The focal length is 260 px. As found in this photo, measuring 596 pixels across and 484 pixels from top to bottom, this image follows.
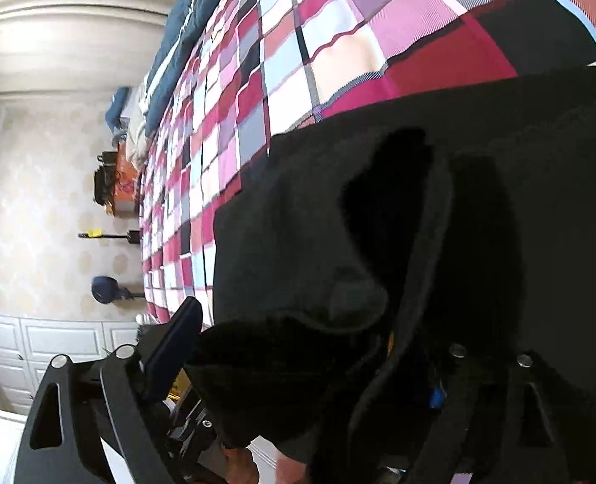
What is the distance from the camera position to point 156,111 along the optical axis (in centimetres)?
83.8

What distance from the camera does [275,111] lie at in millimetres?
229

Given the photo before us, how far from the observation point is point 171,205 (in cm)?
56.5

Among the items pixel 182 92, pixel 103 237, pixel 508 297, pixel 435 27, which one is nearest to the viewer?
pixel 508 297

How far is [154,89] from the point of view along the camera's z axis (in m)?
0.774

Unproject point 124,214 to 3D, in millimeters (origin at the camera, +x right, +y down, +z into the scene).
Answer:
(-1493, -217, 1868)

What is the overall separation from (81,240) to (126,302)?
0.657 metres

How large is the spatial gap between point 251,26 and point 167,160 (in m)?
0.511

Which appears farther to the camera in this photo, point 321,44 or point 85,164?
point 85,164

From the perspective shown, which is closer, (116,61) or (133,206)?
(116,61)

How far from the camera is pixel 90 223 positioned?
1.669 m

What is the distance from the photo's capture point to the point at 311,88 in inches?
7.39

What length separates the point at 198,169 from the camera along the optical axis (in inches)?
16.08

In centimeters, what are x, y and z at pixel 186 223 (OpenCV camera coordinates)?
(-20.8, -3.3, 45.4)

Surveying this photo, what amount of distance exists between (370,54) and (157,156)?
947mm

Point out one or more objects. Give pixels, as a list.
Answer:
- pants [440,230]

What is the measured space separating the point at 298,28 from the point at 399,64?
0.150 meters

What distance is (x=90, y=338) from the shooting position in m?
1.536
